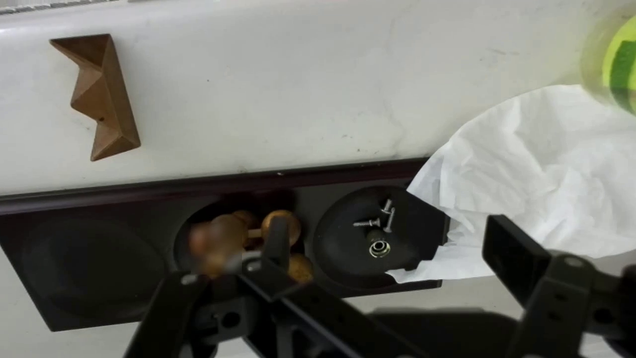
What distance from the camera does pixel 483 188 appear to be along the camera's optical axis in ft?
0.74

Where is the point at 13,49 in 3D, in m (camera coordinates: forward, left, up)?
(0.190, 0.159, 0.068)

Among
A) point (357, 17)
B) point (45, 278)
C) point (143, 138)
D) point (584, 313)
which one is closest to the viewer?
point (584, 313)

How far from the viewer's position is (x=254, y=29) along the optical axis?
0.645ft

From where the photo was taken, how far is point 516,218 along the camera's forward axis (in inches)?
9.24

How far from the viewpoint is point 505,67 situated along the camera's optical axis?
220 mm

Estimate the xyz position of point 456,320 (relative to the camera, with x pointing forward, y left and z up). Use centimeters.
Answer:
(9.3, -3.5, -3.5)

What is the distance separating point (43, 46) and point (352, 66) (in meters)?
0.16

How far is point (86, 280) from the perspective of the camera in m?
0.25

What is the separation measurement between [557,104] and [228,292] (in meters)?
0.23

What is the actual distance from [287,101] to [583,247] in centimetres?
20.6

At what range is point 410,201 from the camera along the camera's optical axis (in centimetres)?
24.9

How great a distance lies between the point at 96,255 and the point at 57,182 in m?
0.05

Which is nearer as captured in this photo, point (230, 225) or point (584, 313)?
point (584, 313)

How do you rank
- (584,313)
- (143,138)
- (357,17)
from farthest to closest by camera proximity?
(143,138)
(357,17)
(584,313)

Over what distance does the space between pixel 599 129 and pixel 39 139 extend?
0.34 meters

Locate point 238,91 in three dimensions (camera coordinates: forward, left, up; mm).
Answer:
(211, 47, 52)

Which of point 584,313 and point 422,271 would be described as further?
point 422,271

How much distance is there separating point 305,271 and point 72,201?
0.15 m

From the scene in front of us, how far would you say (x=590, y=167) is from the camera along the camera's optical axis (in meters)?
0.23

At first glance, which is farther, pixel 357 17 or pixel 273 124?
pixel 273 124

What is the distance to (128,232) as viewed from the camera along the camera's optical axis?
23.6cm

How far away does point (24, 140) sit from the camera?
0.21m
